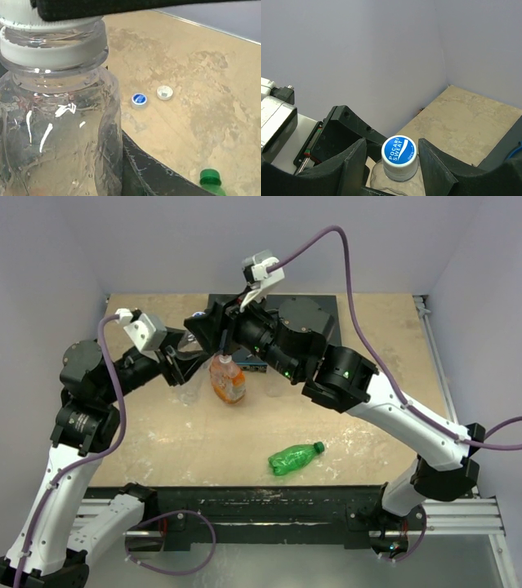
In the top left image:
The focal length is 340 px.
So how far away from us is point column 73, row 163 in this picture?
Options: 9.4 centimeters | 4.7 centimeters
9.4 centimeters
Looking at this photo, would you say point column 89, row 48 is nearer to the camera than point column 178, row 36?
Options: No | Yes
Yes
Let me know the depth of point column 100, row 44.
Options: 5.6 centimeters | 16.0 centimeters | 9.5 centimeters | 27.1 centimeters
9.5 centimeters
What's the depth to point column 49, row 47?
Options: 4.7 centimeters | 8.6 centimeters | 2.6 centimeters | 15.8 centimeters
8.6 centimeters
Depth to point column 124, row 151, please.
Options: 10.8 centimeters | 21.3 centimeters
10.8 centimeters
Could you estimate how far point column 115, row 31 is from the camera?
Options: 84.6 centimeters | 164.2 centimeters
84.6 centimeters
